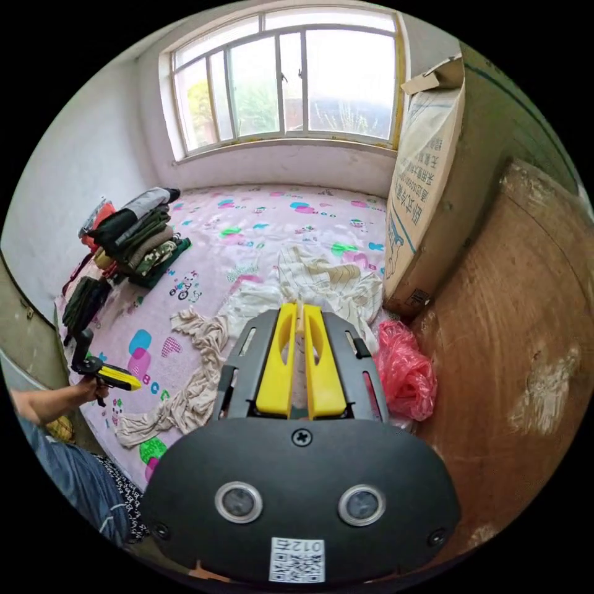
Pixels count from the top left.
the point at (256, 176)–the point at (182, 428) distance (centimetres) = 215.7
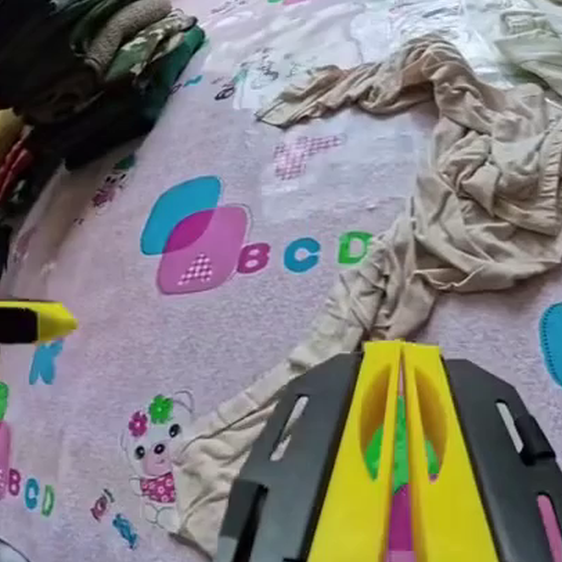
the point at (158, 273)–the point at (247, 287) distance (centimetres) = 16.5
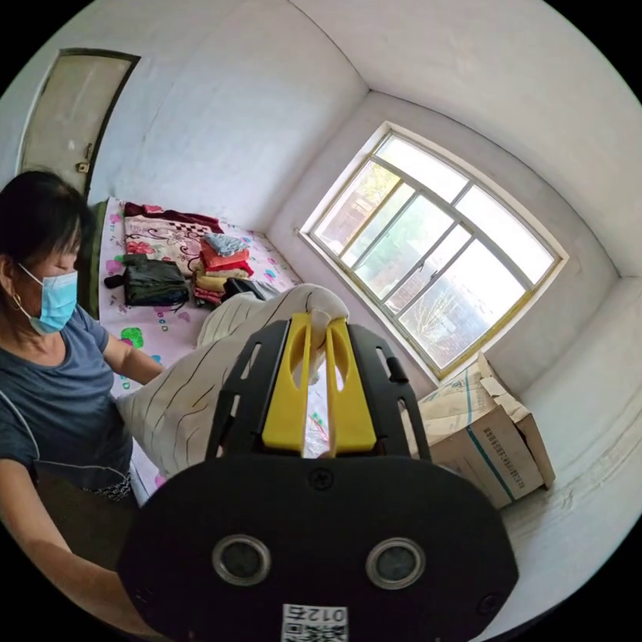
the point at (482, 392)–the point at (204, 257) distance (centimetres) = 225.2
